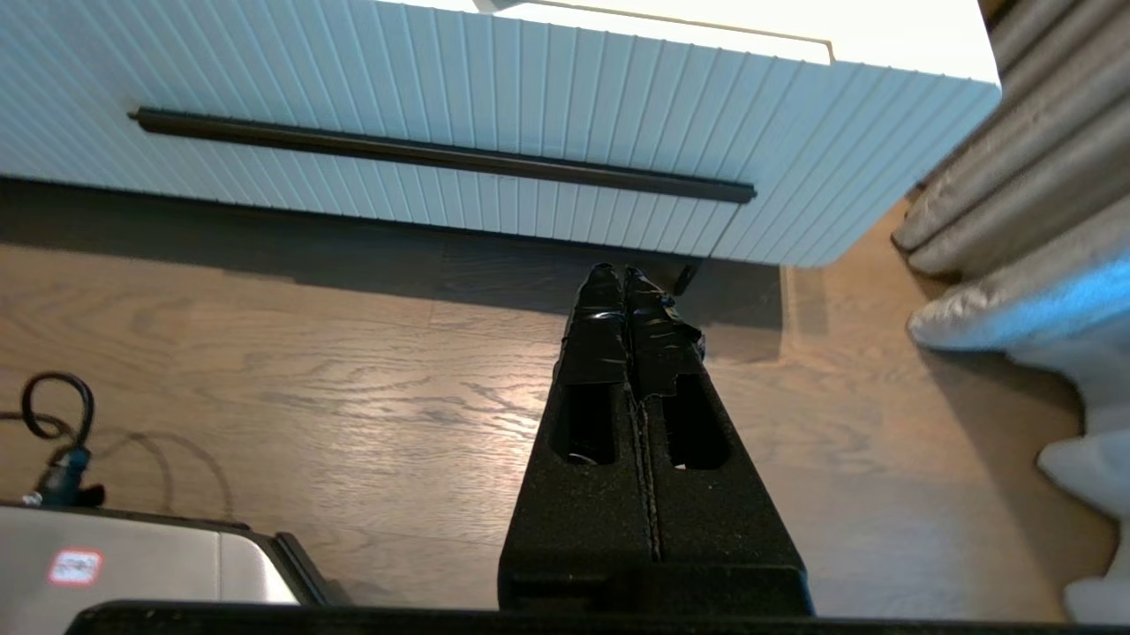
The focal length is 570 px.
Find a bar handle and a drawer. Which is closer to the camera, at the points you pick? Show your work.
Bar handle: pixel (441, 157), depth ≈ 54.5 cm
Drawer: pixel (495, 106), depth ≈ 49.2 cm
Compare the depths: 49.2 < 54.5
Closer: drawer
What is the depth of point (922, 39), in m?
0.440
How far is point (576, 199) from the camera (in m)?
0.605
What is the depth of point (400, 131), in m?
0.531
